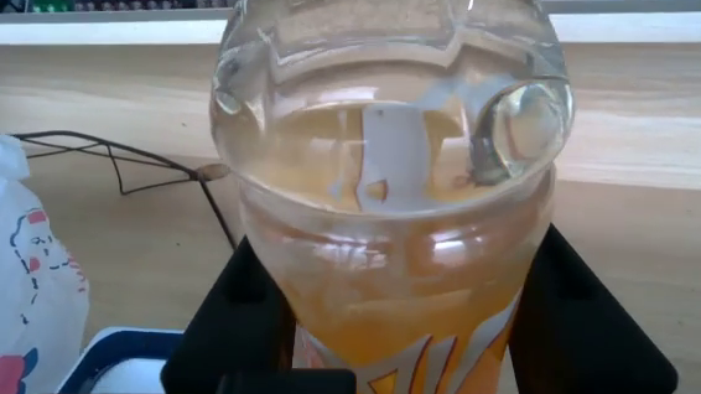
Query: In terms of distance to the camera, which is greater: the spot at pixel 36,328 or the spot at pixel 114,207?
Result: The spot at pixel 114,207.
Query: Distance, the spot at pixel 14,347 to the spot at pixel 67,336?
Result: Approx. 3.3 centimetres.
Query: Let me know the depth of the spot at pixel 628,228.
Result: Approx. 31.7 centimetres.
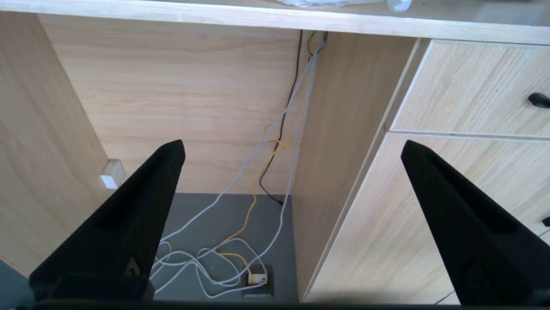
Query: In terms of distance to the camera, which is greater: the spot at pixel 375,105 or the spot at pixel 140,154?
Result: The spot at pixel 140,154.
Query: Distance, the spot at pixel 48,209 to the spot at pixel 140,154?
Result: Approx. 36.4 centimetres.
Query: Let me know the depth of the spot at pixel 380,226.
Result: Approx. 56.4 centimetres.
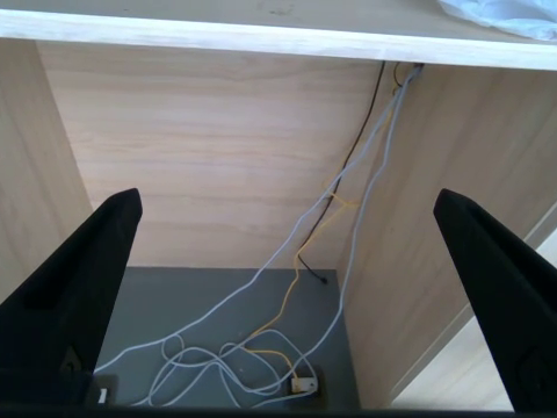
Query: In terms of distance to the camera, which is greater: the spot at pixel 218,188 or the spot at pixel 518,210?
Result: The spot at pixel 218,188.
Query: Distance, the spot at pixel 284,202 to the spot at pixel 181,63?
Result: Approx. 46.6 centimetres.
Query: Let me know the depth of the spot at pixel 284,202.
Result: Approx. 110.2 centimetres.
